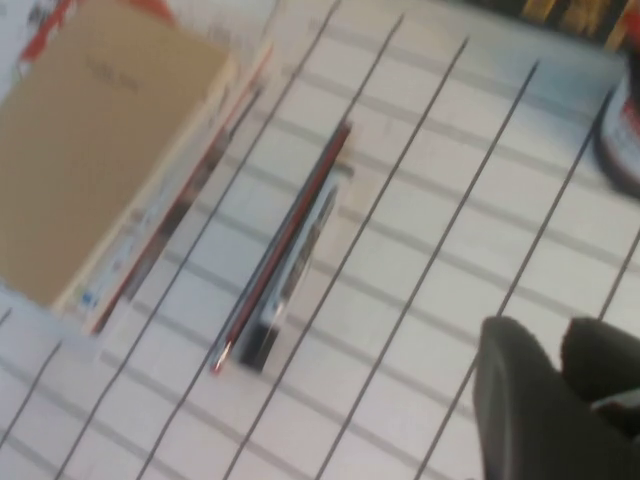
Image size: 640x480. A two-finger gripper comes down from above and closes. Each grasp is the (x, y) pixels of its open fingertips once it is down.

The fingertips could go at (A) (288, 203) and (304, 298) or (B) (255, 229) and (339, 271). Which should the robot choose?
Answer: B

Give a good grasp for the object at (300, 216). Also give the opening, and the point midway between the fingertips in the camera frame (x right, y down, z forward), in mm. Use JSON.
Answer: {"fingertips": [[260, 238], [329, 269]], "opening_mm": 51, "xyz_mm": [-12, 4, 381]}

